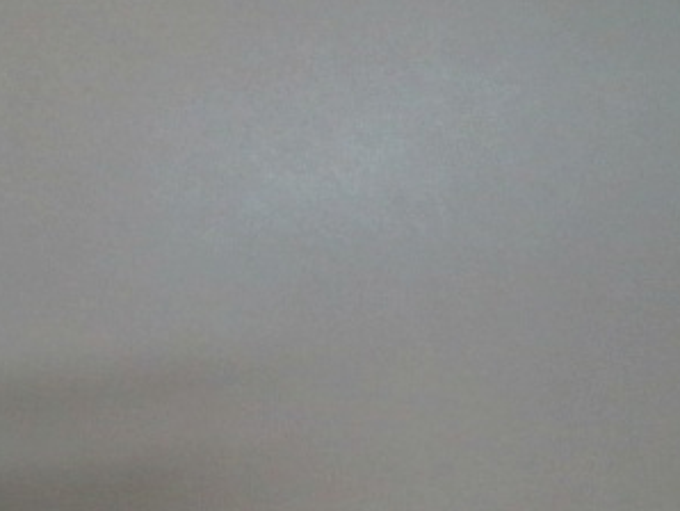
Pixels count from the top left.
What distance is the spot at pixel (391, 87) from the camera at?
About 616 millimeters.
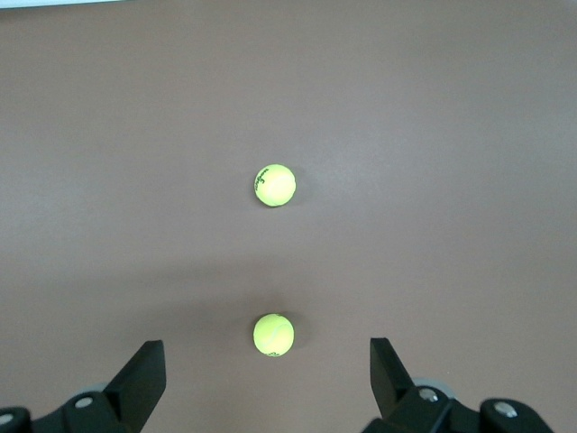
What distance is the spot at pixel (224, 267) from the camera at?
About 611 millimeters.
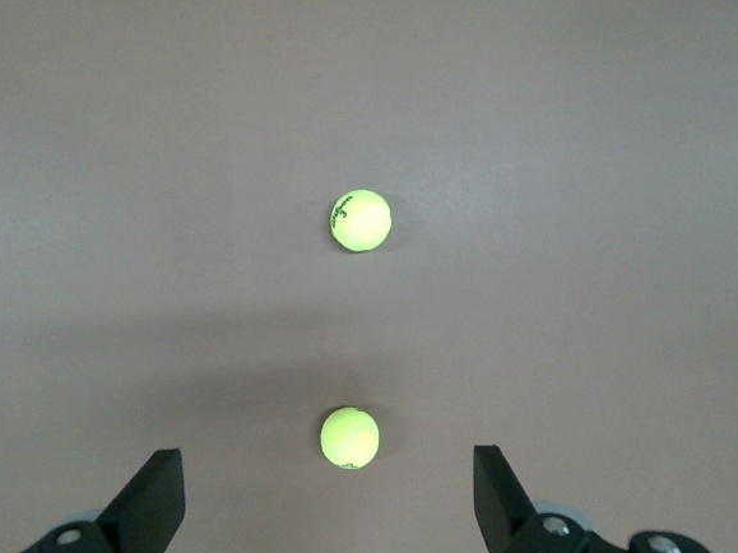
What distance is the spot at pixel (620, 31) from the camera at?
About 577 millimeters.
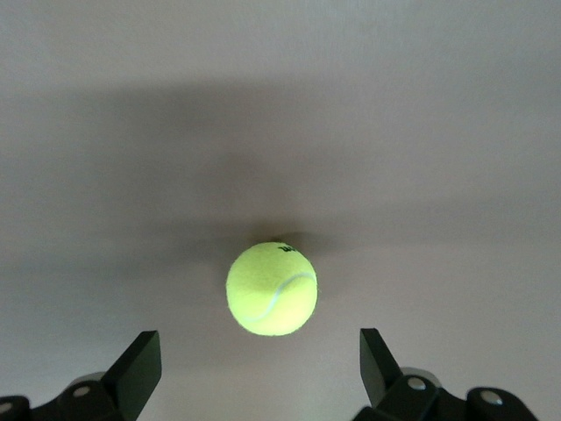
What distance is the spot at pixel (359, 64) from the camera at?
About 220 millimeters.
